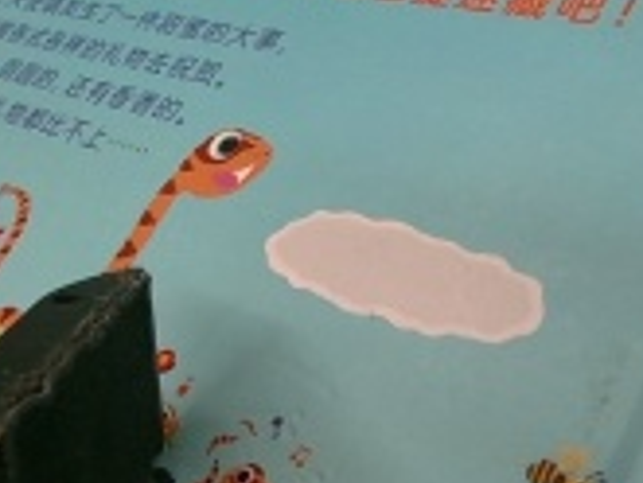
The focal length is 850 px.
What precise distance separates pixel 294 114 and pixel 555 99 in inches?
1.49

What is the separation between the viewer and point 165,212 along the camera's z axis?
12.0 cm

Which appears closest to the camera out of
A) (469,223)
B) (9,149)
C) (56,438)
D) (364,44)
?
(56,438)

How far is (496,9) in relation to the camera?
112 mm

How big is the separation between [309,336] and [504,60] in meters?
0.04

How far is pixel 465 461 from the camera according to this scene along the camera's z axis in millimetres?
80

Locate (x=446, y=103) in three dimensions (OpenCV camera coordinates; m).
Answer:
(0.016, -0.017, 0.105)

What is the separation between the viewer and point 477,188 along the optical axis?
0.10 meters

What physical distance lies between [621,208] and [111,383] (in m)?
0.06

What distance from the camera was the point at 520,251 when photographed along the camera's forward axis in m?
0.09

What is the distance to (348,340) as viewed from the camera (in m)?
0.09

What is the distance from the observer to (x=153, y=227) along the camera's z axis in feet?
0.39

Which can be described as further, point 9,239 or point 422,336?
point 9,239

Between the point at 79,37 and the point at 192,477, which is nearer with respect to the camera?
the point at 192,477

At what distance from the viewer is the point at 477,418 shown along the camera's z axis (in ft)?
0.27

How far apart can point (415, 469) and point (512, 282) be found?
0.073 ft

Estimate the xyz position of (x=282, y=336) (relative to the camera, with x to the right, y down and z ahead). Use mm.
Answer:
(-4, 11, 96)
